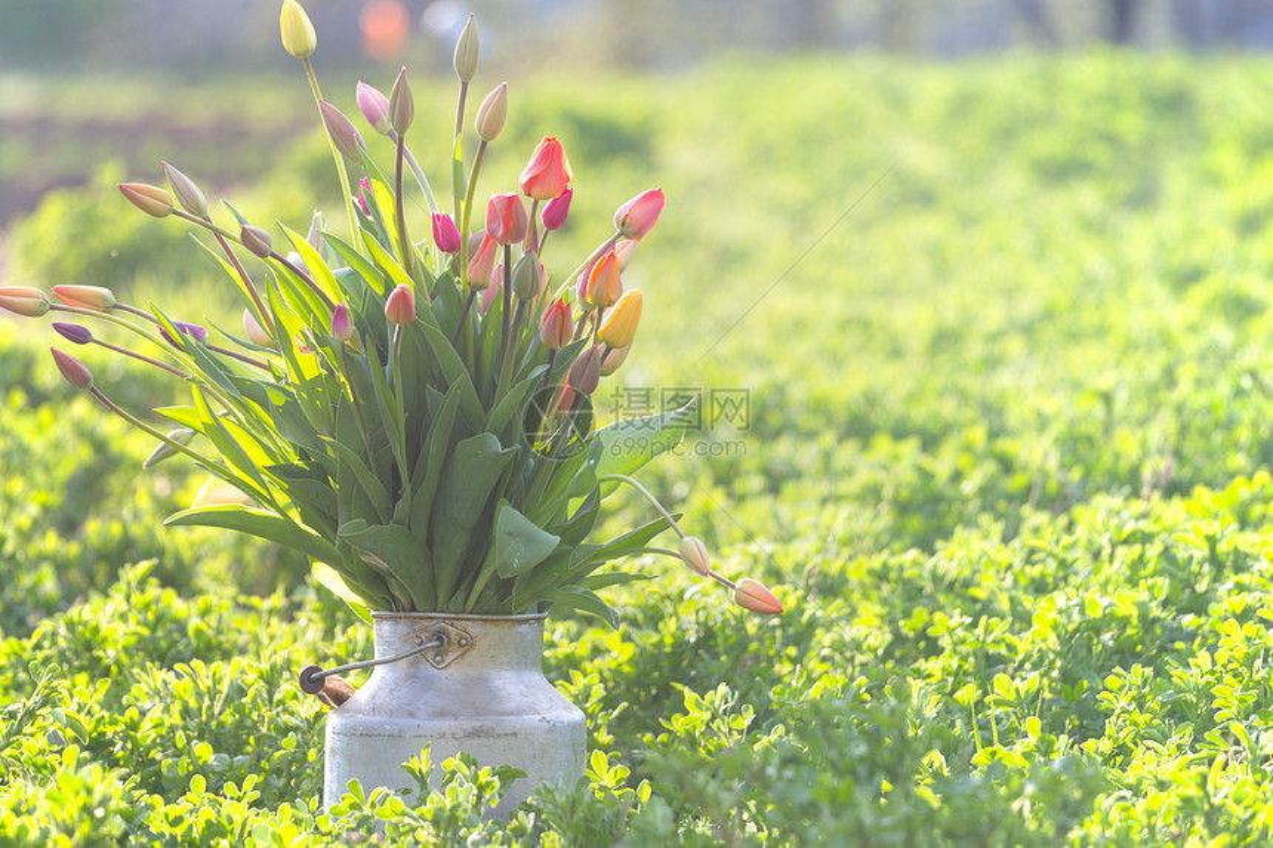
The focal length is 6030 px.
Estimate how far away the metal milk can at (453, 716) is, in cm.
483.6
